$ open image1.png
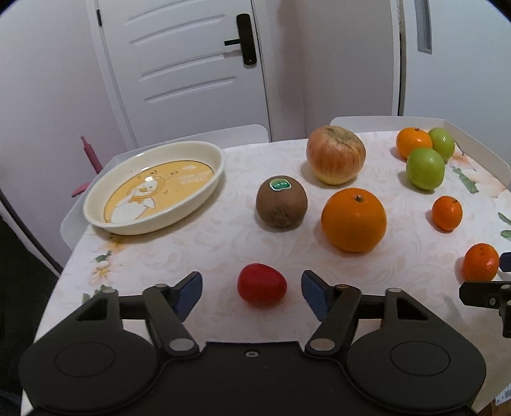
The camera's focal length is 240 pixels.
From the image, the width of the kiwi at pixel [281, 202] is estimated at 4.8 cm.
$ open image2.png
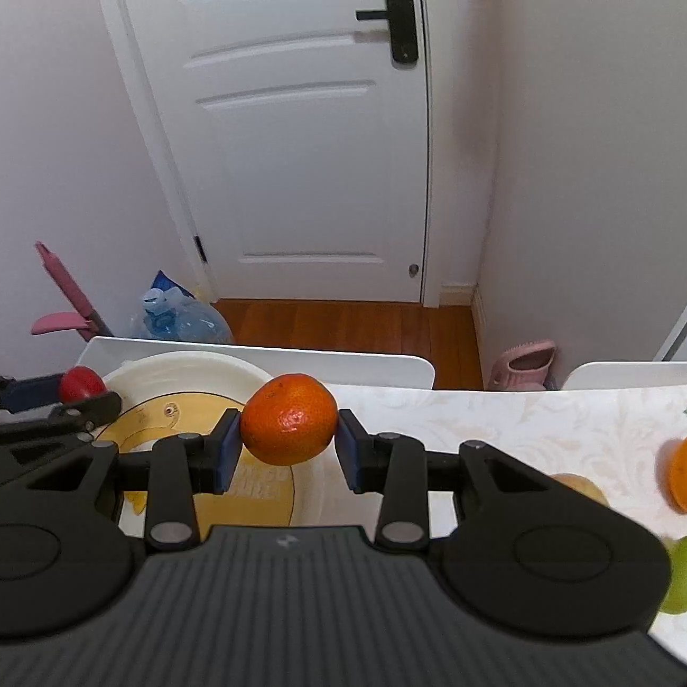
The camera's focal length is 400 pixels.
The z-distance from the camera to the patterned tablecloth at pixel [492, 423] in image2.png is 23.7 cm.
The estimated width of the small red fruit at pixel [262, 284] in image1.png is 3.5 cm.
